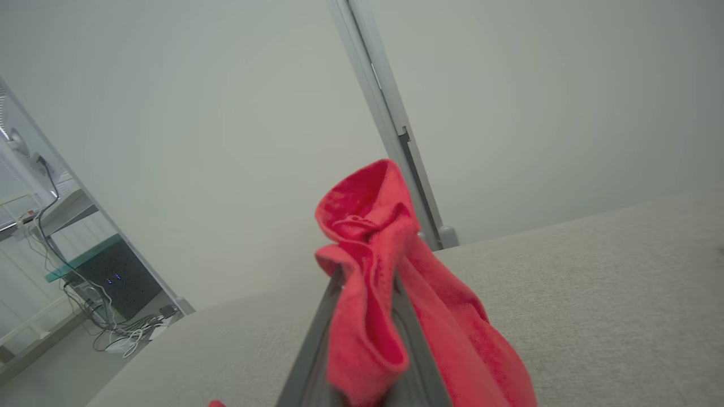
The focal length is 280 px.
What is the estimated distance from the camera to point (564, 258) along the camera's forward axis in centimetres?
28.4

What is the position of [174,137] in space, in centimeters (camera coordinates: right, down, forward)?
(-50.2, -23.5, 74.3)

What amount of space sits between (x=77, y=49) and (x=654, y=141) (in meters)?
1.34

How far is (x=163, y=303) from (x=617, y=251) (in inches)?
80.02

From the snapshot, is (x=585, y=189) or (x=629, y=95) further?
(x=585, y=189)

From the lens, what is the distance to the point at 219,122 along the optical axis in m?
0.69

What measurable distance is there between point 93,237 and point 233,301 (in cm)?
218.0

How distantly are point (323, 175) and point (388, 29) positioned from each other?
33.9 cm

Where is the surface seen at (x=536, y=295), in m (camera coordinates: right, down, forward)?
(0.161, 0.065, 0.253)

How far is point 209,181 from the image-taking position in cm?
78.4

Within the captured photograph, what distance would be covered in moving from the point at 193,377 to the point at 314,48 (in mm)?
618

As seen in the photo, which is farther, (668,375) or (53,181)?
(53,181)

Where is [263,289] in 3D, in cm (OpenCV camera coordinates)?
(-33.2, 21.9, 94.5)

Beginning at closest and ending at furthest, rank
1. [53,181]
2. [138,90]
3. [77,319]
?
[138,90], [53,181], [77,319]

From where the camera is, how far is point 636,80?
1.549 ft

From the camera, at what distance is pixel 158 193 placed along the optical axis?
0.84 meters

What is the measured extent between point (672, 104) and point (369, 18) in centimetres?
58.0

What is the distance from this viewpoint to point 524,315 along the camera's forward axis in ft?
0.78

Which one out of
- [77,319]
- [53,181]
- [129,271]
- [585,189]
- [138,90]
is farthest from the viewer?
[77,319]

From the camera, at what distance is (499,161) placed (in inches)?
23.38

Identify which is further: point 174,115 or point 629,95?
point 174,115

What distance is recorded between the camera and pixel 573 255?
28.2cm

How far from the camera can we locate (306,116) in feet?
2.11
